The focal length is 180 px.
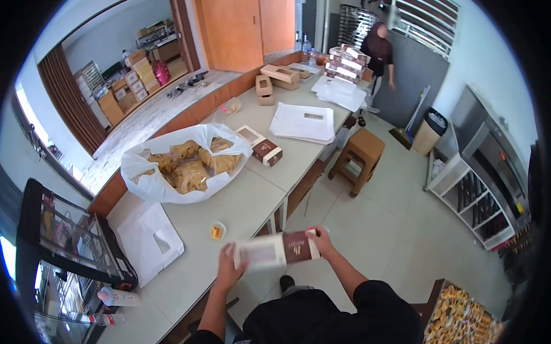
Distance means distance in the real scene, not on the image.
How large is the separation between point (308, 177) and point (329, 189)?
0.25 metres

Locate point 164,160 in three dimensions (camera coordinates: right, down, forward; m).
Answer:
(-0.543, -0.068, 0.754)

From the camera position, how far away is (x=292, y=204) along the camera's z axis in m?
1.74

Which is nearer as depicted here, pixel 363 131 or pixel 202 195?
pixel 202 195

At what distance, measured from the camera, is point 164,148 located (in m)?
0.69

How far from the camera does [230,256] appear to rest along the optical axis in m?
0.49

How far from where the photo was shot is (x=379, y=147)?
1404mm

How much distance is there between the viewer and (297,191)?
5.853ft

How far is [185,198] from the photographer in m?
0.63

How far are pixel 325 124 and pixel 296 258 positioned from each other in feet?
2.80

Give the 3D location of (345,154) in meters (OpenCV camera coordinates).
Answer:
(0.635, -0.163, 1.544)

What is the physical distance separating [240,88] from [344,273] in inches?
54.80

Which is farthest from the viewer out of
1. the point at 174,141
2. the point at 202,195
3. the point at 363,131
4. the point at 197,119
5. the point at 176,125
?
the point at 363,131

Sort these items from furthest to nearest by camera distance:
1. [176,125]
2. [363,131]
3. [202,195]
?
[363,131]
[176,125]
[202,195]

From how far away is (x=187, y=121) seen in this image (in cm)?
103.4

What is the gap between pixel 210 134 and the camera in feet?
2.65

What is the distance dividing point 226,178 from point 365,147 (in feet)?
3.85

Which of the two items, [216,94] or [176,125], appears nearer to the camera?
[176,125]

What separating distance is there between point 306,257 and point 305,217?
3.623ft

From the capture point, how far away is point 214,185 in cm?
63.6

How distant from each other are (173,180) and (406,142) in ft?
9.21

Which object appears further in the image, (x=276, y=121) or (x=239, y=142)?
(x=276, y=121)

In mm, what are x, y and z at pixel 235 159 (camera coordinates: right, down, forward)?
(-182, -59, 809)
